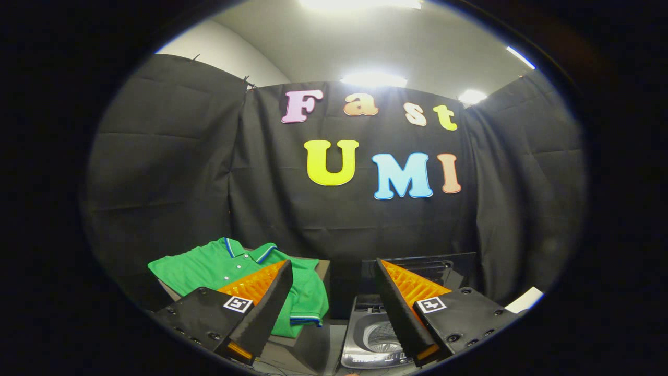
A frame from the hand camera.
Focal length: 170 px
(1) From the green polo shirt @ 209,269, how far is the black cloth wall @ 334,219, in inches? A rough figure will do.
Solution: 30 in.
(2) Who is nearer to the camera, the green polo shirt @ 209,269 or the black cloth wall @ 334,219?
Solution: The green polo shirt.
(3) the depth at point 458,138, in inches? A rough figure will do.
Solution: 39 in.
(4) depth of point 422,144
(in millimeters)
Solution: 992 mm.
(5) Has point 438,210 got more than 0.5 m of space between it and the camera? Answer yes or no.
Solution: Yes.
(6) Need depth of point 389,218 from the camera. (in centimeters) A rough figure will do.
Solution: 94 cm.
